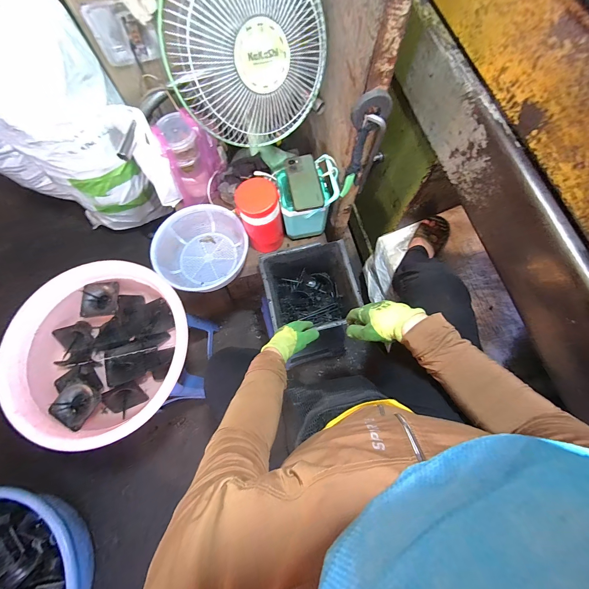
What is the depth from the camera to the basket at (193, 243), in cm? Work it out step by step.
Opposite edges: (150, 248), (248, 248)
True size parallel to the image plane ≈ 28.9 cm
Size in the image = 248 − 150 = 98 px
Focal length ≈ 280 px
Depth = focal length × true size / size in the image = 280 × 28.9 / 98 = 82.6 cm
